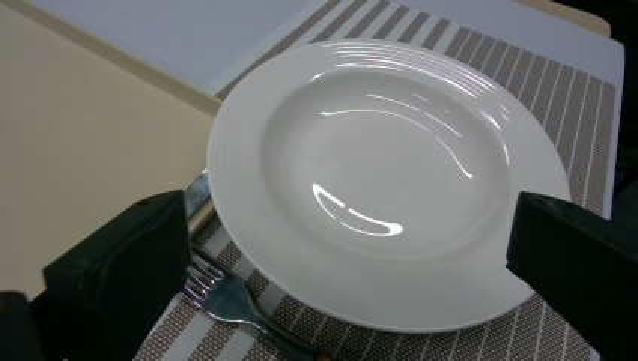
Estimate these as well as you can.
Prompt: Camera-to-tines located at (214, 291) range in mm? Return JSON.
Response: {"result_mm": 171}

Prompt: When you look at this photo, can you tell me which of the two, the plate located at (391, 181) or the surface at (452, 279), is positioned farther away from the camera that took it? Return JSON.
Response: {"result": "plate located at (391, 181)"}

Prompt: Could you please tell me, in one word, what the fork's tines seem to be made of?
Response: Metal

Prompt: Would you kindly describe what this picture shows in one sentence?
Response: A shiny white plate sits on a striped placemat with a fork beside it, while two dark gripper fingers reach in from the sides.

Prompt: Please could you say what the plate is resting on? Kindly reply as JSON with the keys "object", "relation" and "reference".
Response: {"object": "plate", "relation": "on", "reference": "striped placemat"}

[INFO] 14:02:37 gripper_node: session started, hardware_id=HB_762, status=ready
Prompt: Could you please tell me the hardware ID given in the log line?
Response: HB_762

